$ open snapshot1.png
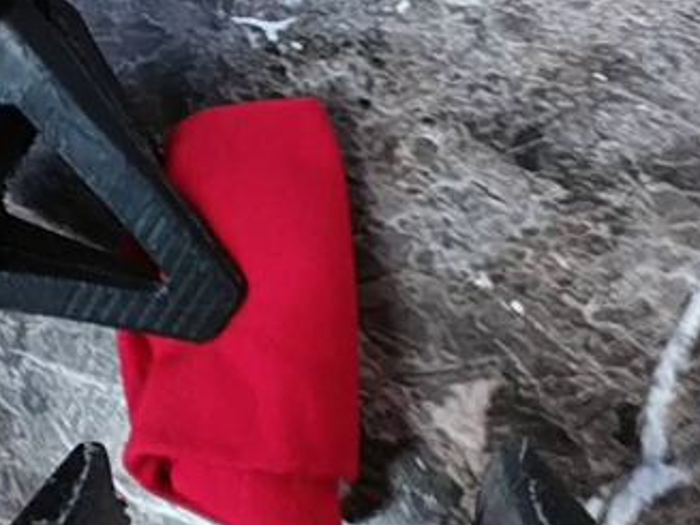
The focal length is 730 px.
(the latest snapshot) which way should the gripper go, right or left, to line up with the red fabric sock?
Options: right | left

left

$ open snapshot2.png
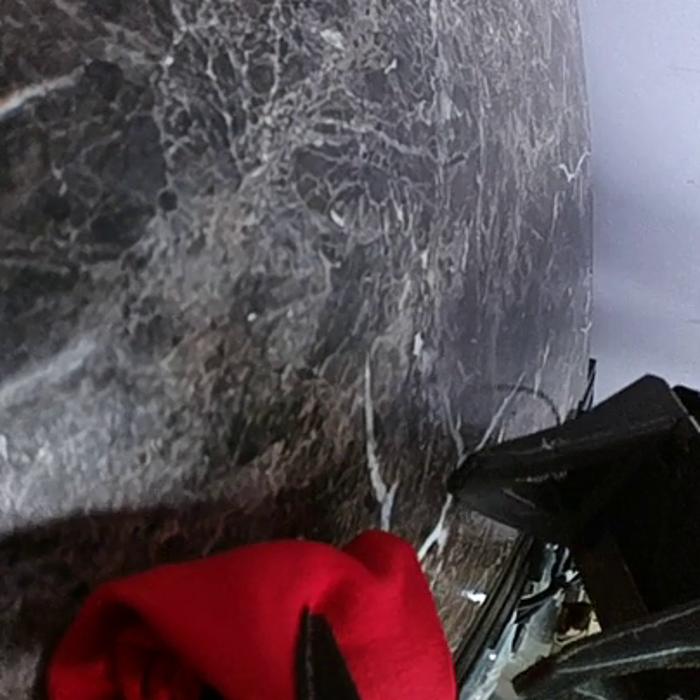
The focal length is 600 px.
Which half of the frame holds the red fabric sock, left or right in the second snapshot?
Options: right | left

left

